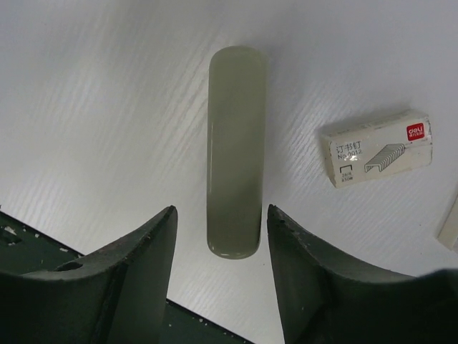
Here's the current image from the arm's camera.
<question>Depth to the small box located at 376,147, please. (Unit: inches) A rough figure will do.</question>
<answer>6 in</answer>
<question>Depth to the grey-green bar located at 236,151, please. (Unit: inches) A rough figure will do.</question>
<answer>5 in</answer>
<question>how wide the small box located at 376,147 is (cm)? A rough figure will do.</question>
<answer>4 cm</answer>
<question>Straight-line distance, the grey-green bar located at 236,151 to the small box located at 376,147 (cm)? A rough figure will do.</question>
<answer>8 cm</answer>
